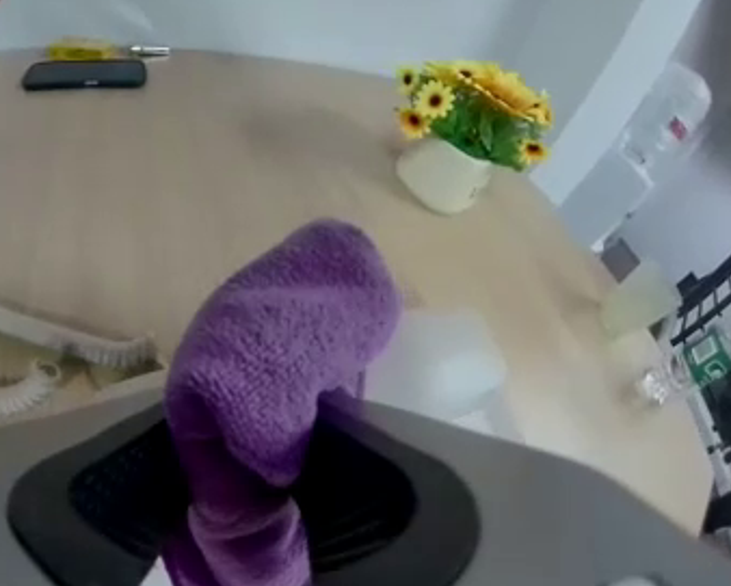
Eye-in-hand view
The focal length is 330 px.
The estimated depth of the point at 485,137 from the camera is 36 centimetres.
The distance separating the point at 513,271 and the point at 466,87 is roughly 22 centimetres.
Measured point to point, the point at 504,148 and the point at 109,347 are 42 centimetres apart.
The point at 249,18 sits 44 centimetres from the camera.
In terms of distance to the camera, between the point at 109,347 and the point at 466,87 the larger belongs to the point at 466,87.
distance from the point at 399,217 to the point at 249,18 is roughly 48 centimetres
